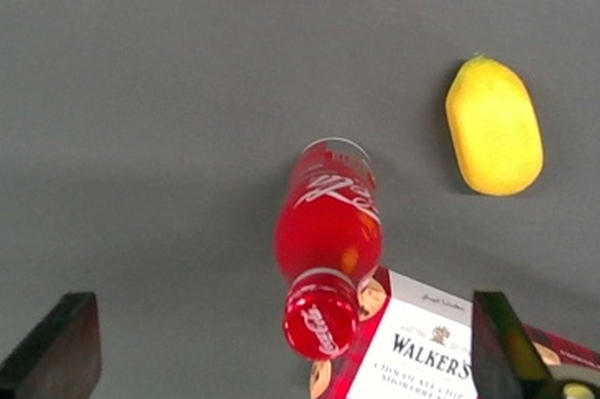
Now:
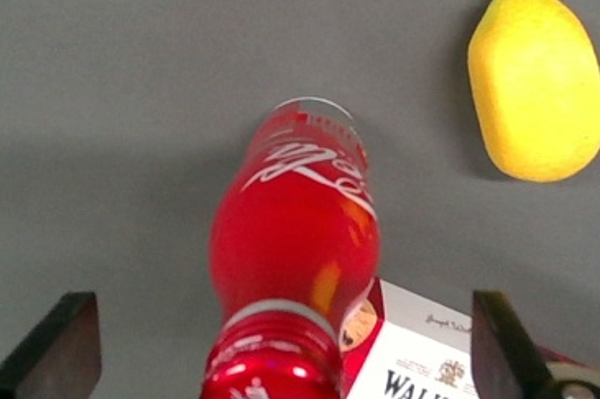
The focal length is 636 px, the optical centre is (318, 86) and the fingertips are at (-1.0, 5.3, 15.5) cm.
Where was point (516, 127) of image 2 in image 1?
[478, 158]
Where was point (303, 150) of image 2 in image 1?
[331, 179]
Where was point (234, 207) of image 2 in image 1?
[288, 220]
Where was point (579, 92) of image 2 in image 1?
[521, 133]
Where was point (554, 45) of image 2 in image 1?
[503, 100]
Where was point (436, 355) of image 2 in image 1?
[430, 322]
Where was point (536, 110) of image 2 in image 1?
[491, 146]
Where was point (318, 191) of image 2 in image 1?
[342, 207]
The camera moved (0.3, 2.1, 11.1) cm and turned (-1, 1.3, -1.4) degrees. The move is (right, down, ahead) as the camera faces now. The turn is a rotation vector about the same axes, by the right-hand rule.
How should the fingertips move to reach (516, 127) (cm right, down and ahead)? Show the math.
Same point in image 1: (478, 158)
Lens distortion: small
Without the rotation = (478, 158) rotated by (1, -1.3, 1.4) degrees = (461, 150)
Shift in x = 461 - 516 = -55 px
Pixels from centre = 461 - 318 = 143 px
Depth = (focal length * move right - pixels from centre * move ahead) / shift = (636 * 0.3 - 143 * 11.1) / (-55) = (190.8 - 1587.3) / (-55) = -1396.5 / (-55) = 25.4 cm
Right of the camera = (x - centre x) * depth / focal length = (516 - 318) * 25.4 / 636 = 7.9 cm
Down from the camera = (y - centre y) * depth / focal length = (127 - 86) * 25.4 / 636 = 1.6 cm
Offset = (right, down, depth) - fingertips = (7.9, 1.6, 25.4) - (-1.0, 5.3, 15.5) = (8.9, -3.7, 9.9) cm
Between the fingers? no
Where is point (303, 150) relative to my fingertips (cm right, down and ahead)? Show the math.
Same point in image 1: (331, 179)
Lens distortion: small, but the parallax is too slight for a reliable depth
Depth ~ 20.4 cm
Right of the camera = (x - centre x) * depth / focal length = (303 - 318) * 20.4 / 636 = -0.5 cm
Down from the camera = (y - centre y) * depth / focal length = (150 - 86) * 20.4 / 636 = 2.1 cm
Offset = (right, down, depth) - fingertips = (-0.5, 2.1, 20.4) - (-1.0, 5.3, 15.5) = (0.5, -3.2, 4.9) cm
Between the fingers? no
